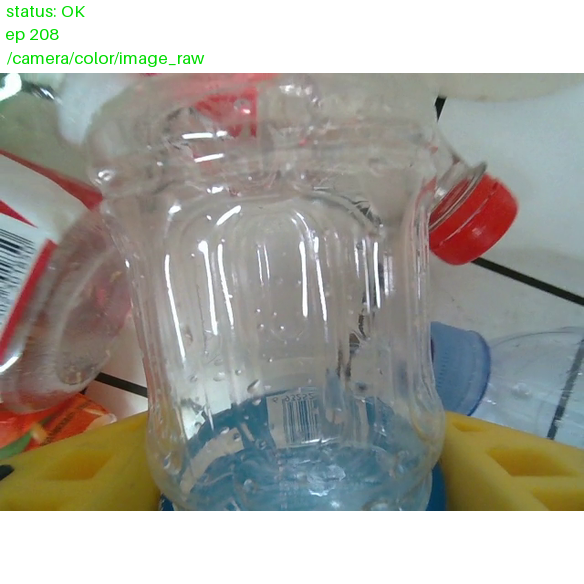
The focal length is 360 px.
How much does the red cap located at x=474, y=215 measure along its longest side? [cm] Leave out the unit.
3.1
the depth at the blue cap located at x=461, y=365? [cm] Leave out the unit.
11.0
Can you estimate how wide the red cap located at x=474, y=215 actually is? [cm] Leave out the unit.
1.6
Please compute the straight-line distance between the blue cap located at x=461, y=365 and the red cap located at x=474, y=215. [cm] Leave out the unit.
4.7
